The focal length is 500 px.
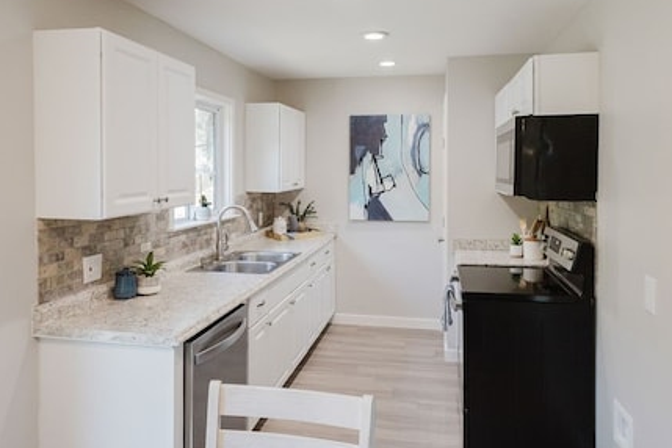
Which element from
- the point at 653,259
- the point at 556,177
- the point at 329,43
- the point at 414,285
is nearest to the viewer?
the point at 653,259

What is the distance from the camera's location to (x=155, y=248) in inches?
118

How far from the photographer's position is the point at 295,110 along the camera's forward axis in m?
4.70

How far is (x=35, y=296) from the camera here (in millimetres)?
2130

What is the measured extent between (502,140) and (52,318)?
2.66m

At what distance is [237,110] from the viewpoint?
418cm

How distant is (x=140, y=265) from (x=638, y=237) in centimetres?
238

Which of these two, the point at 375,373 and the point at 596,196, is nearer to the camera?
the point at 596,196

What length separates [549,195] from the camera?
249 cm

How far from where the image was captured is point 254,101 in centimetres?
456

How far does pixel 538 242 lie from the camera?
349 centimetres

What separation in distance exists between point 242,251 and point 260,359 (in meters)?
1.21

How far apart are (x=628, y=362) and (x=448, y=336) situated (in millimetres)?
2064

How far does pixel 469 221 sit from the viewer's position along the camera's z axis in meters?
3.98

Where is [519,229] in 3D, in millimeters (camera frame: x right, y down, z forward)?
(1436, 36, 3908)

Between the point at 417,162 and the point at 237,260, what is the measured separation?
6.82 ft

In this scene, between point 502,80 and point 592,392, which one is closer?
point 592,392

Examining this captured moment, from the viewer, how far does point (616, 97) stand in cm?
224

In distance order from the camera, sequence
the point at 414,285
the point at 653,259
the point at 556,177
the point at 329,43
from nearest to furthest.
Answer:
the point at 653,259 → the point at 556,177 → the point at 329,43 → the point at 414,285

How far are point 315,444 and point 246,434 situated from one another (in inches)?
7.4

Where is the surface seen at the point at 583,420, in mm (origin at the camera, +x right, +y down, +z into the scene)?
(1271, 1001, 2633)

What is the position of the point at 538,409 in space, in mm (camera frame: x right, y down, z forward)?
(1051, 956, 2664)
